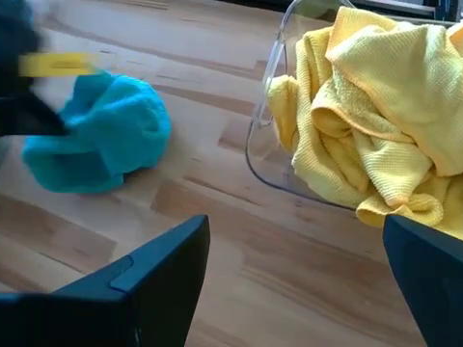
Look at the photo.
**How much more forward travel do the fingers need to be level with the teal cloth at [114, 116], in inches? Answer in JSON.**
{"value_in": 7.8}

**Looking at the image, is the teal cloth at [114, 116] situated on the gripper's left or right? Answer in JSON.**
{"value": "left"}

